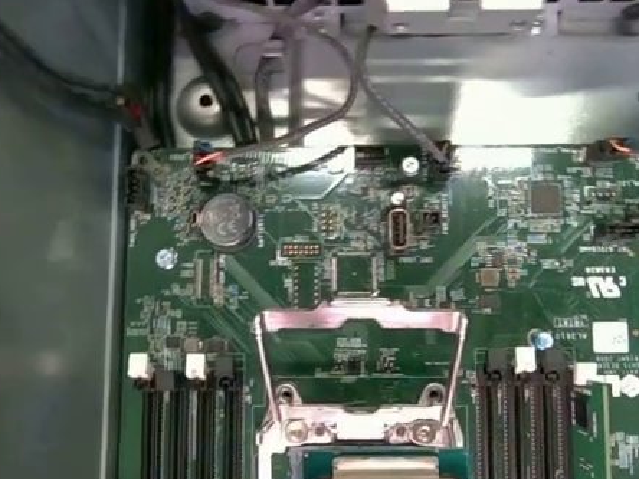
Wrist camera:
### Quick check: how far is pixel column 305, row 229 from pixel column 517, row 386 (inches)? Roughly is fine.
Between pixel column 305, row 229 and pixel column 517, row 386, the distance is 4 in.

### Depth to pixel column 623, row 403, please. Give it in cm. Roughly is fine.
In this image, the depth of pixel column 623, row 403 is roughly 20 cm.

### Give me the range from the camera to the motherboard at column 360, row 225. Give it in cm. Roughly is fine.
The camera sees the motherboard at column 360, row 225 at a depth of 22 cm.

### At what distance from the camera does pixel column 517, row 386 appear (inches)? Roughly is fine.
Along the camera's viewing axis, pixel column 517, row 386 is 8 in out.

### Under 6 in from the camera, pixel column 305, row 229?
no

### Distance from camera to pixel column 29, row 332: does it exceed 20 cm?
no

